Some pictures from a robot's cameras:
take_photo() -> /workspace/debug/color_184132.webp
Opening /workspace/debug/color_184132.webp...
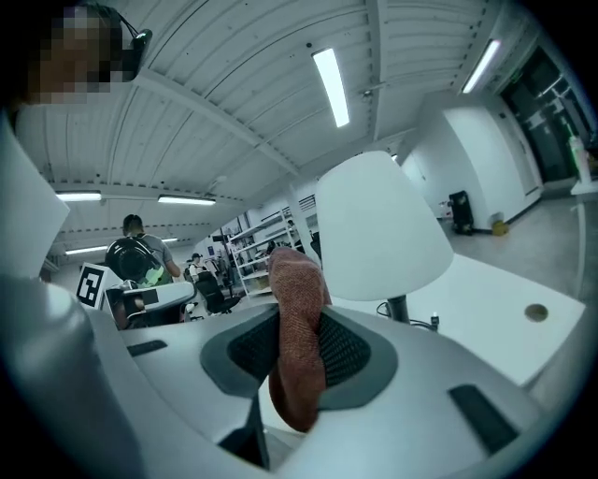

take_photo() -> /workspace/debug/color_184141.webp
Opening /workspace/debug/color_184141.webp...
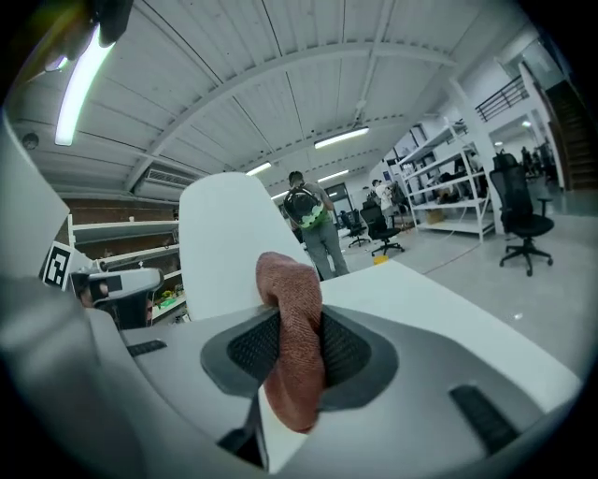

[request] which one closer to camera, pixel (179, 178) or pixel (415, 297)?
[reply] pixel (415, 297)
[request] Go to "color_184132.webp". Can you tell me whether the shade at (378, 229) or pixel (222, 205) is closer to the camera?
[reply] shade at (378, 229)
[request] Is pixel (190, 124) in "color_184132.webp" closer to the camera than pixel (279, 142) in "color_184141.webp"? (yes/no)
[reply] yes
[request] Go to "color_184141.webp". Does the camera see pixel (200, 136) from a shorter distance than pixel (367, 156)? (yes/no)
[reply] yes
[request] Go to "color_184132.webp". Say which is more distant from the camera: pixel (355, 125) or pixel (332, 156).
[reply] pixel (332, 156)
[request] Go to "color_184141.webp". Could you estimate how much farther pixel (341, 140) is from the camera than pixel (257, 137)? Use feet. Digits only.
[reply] 3.0
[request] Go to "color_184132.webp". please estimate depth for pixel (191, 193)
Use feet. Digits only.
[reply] 8.6
